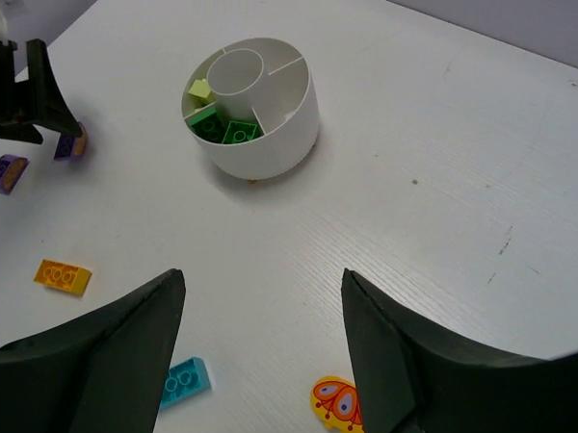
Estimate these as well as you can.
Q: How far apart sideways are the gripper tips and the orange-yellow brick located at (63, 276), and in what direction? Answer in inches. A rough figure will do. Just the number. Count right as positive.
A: -10
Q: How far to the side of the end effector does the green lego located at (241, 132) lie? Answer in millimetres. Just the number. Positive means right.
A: -36
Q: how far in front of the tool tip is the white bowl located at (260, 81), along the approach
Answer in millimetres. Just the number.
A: 277
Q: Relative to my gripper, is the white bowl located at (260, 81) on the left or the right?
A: left
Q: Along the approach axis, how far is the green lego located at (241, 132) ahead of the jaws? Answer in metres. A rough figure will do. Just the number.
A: 0.26
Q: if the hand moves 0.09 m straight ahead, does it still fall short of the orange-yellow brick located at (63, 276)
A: Yes
